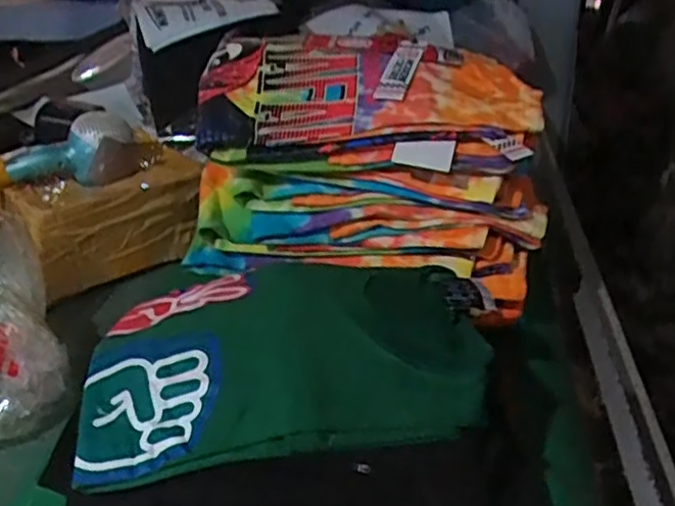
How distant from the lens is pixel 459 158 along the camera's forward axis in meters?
0.574

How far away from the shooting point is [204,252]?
65.6 cm

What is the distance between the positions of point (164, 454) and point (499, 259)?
340mm

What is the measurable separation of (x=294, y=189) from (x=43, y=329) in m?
0.262

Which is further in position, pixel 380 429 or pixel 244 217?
pixel 244 217

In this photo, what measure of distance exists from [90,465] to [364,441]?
0.178 meters

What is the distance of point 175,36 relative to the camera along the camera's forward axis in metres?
1.076

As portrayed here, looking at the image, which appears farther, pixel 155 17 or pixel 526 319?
pixel 155 17

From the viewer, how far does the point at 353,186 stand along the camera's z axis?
1.957ft

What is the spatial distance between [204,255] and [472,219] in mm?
255

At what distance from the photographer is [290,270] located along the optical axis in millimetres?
572

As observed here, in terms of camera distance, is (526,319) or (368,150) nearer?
(368,150)

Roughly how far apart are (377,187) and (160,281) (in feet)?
1.141

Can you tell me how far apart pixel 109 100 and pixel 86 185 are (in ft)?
1.829

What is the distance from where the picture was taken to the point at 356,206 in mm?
604

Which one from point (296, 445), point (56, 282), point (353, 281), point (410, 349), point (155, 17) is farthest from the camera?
point (155, 17)

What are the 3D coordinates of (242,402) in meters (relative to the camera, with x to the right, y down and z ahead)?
(-0.063, 0.099, 0.451)

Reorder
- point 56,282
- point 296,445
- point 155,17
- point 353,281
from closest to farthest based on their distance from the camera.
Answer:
point 296,445, point 353,281, point 56,282, point 155,17

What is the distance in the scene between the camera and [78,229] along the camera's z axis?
741mm

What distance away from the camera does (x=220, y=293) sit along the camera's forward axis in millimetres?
570

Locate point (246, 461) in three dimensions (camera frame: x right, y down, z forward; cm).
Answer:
(-5.7, 13.1, 42.7)

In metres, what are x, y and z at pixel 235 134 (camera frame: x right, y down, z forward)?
(-0.087, -0.101, 0.579)

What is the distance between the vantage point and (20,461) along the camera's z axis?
0.555 m
